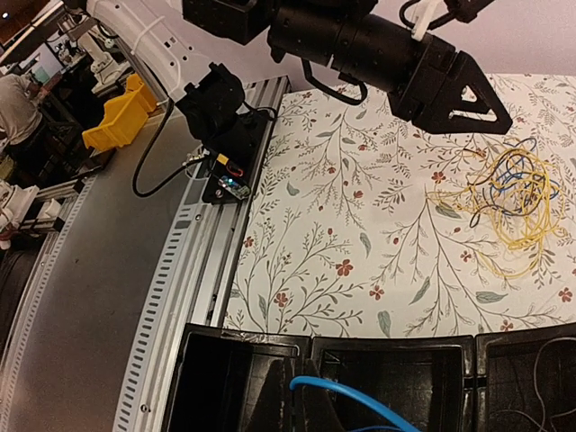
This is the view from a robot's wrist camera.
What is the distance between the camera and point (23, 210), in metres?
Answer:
0.678 metres from the camera.
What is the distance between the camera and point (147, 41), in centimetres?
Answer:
It's about 30.8 centimetres away.
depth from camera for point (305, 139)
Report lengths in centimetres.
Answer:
About 46.0 centimetres from the camera.
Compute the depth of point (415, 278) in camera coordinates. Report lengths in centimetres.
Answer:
Its depth is about 29.2 centimetres.
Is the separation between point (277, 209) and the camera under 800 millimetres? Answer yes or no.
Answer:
yes
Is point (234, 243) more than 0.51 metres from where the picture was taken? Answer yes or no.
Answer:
no
